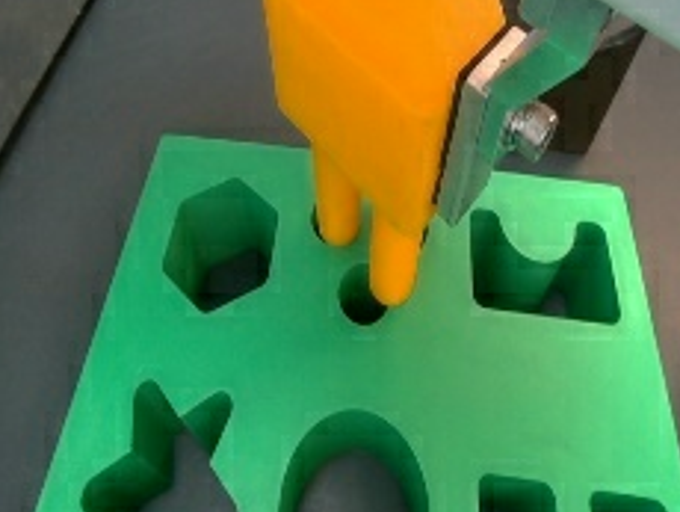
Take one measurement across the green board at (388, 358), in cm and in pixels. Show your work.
Real size ≈ 23.0 cm
Edges: (90, 358), (657, 358)
Apparent size = 657 - 90 = 567 px
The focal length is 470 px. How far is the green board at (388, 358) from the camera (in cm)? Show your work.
Depth = focal length · real size / apparent size = 470 · 23.0 / 567 = 19.1 cm
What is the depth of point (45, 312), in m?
0.250
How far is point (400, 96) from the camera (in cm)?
11.1
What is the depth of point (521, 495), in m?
0.178
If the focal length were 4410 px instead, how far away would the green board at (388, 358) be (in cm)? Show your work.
Depth = focal length · real size / apparent size = 4410 · 23.0 / 567 = 178.9 cm
